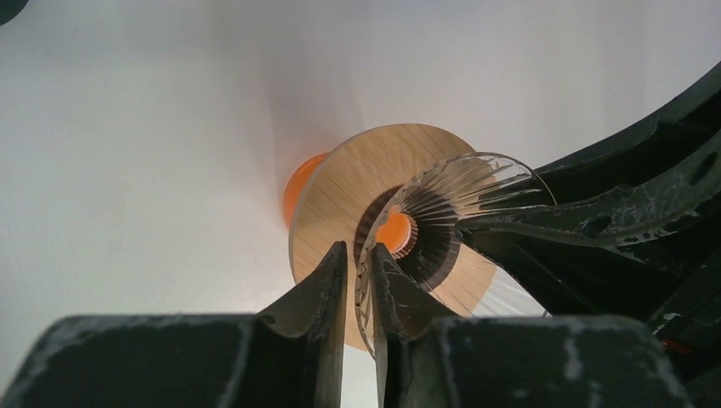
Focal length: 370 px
Operator: How far off is the spot at pixel <72, 274> from whoever took this picture? Report lengths in mm.
Robot: Close to 254 millimeters.
Operator: Looking at this photo, is the spot at pixel <275, 176> or the spot at pixel <575, 347> farther from where the picture was taken?
Robot: The more distant is the spot at pixel <275, 176>.
Operator: how far is the spot at pixel <275, 176> from the spot at pixel <215, 167> in real life
Report lengths in mm.
Robot: Looks like 46 millimeters.
Operator: What's the distance from my viewpoint to the spot at pixel <215, 167>? Report lengths in mm.
Robot: Depth: 278 millimeters.
Operator: depth from camera for the spot at pixel <95, 123>
Report lengths in mm.
Robot: It's roughly 245 millimeters from the lens.
Operator: What's the camera-distance offset of the spot at pixel <401, 47> beyond the spot at pixel <24, 43>? Report lengths in mm.
Robot: Estimated 93 millimeters.
